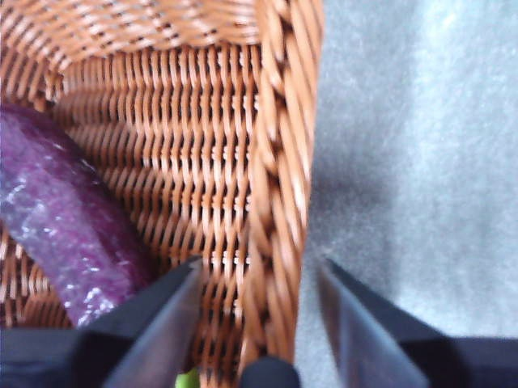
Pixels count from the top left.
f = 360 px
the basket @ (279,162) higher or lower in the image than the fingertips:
Higher
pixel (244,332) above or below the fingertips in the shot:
Below
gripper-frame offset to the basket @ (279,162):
Right by 0.4 centimetres; up by 4.7 centimetres; back by 2.8 centimetres
